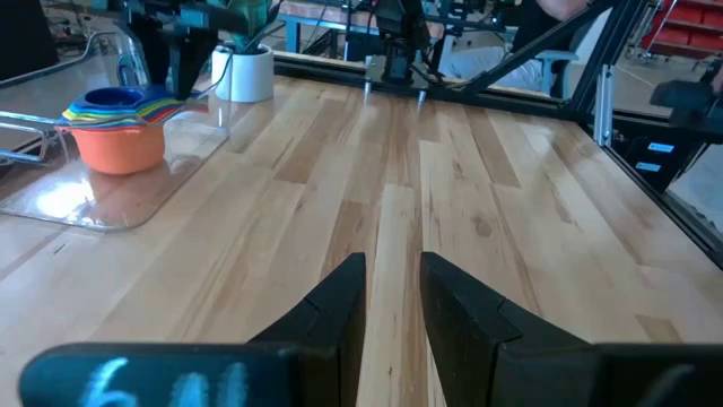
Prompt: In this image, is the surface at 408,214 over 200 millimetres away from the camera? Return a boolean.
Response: true

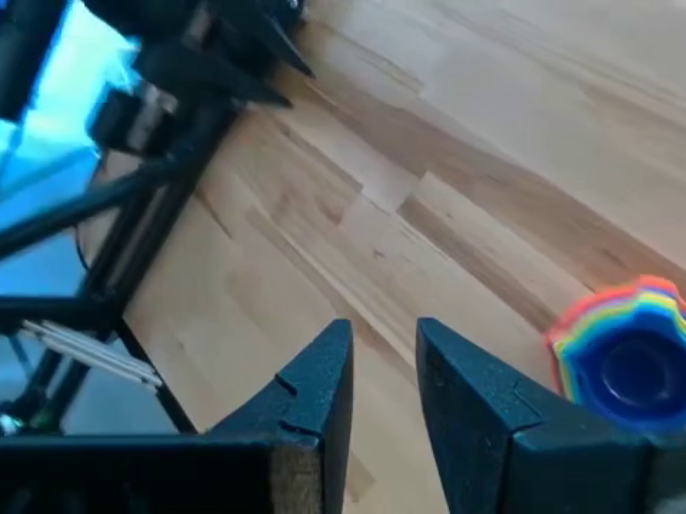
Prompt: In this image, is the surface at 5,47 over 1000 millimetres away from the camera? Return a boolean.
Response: false

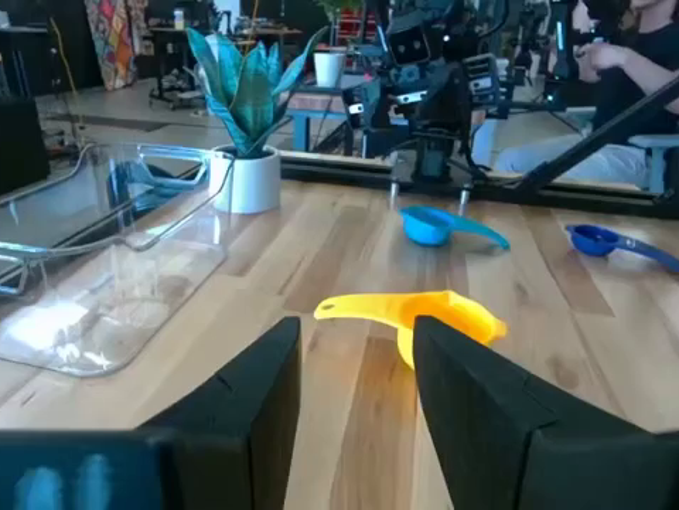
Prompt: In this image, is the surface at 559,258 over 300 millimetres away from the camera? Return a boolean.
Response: true

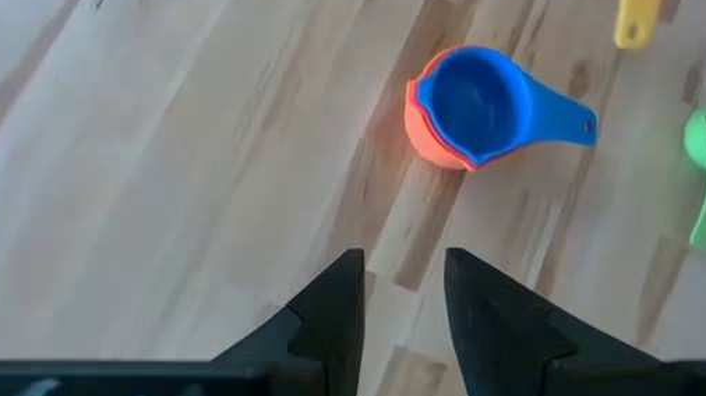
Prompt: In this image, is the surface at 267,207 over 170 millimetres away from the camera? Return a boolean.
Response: true

